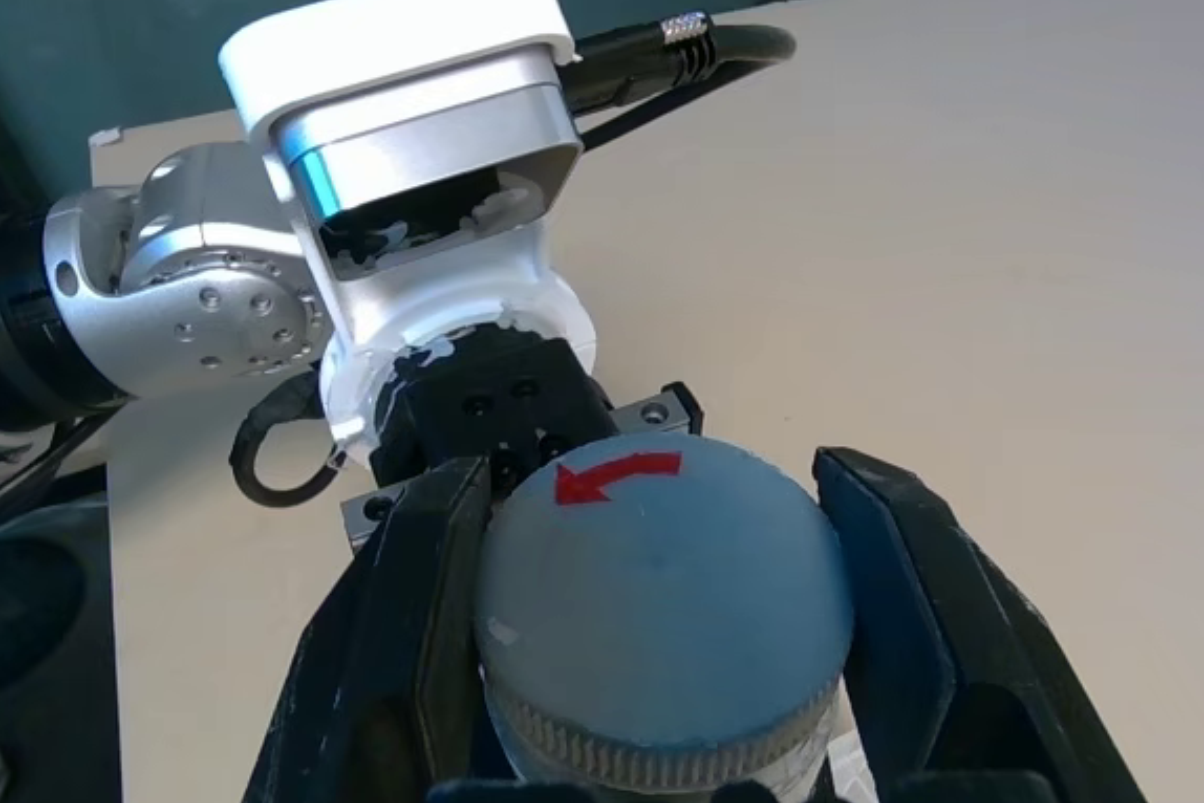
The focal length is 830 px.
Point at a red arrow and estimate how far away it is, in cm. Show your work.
Position in the image: (617, 474)
Edge pixels: (555, 487), (681, 467)
Apparent size = sqrt((681 - 555)^2 + (487 - 467)^2) = 128 px
True size: about 1.8 cm
Distance = focal length * true size / apparent size = 830 * 1.8 / 128 = 11.7 cm
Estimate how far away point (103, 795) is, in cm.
99.3
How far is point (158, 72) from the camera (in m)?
1.245
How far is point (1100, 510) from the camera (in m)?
0.370
